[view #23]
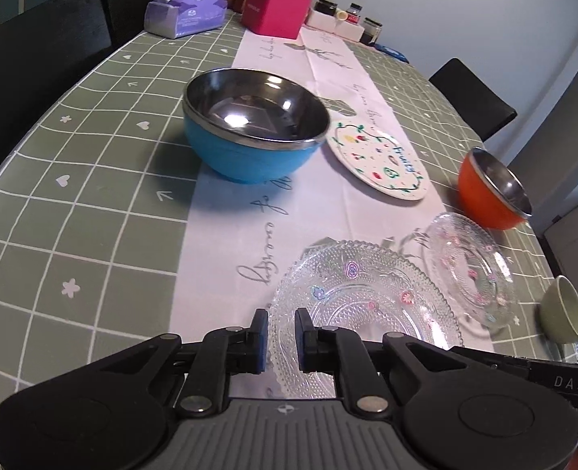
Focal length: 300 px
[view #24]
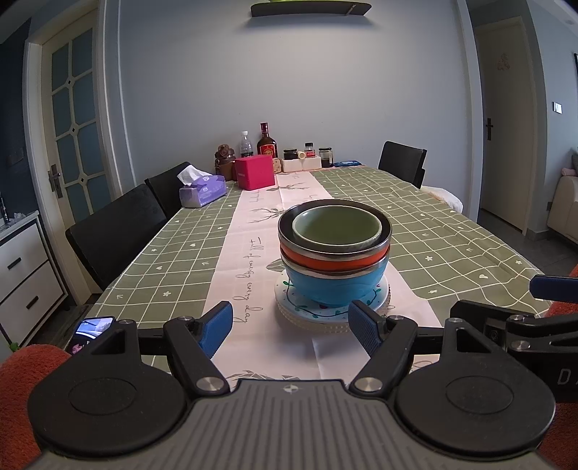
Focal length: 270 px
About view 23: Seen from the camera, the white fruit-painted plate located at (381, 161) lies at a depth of 35.9 cm.
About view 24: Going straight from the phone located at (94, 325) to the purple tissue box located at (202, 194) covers 62.1 cm.
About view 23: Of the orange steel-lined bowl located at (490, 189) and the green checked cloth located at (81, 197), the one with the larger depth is the orange steel-lined bowl.
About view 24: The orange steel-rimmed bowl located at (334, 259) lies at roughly 26.2 cm from the camera.
